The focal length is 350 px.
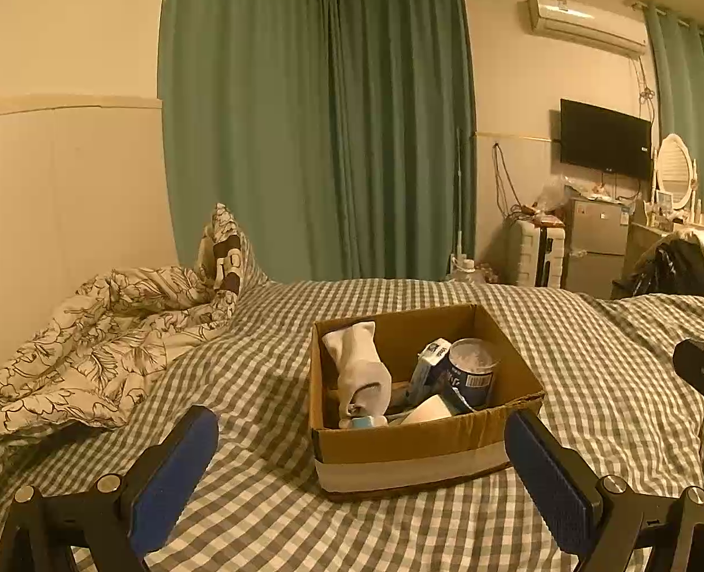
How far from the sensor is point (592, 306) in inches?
24.77

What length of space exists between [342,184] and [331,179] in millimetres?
80

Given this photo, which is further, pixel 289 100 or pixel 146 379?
pixel 289 100

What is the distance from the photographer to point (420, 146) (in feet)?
7.121

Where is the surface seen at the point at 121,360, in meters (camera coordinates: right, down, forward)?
(-0.374, 0.113, 0.466)

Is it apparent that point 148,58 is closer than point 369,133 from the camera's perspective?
Yes

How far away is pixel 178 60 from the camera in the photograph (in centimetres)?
77.3

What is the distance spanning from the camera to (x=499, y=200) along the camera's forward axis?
6.962 feet

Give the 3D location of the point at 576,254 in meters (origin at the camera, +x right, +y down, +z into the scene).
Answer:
(1.288, -0.201, 1.700)

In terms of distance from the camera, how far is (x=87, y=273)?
53.2cm

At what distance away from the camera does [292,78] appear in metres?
1.542

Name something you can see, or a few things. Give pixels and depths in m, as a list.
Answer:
- white sock [360,370]: 0.359 m
- bed [351,563]: 0.226 m
- cardboard box [420,435]: 0.267 m
- blue-and-white carton [430,368]: 0.368 m
- round tin [473,376]: 0.357 m
- rumpled floral duvet [90,342]: 0.490 m

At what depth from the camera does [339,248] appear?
97.72 inches

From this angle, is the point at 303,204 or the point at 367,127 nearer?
the point at 303,204

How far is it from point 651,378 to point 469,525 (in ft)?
1.275

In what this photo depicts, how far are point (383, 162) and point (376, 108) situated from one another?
15.48 inches

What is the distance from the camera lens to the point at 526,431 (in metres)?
0.090

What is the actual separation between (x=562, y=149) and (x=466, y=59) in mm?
865
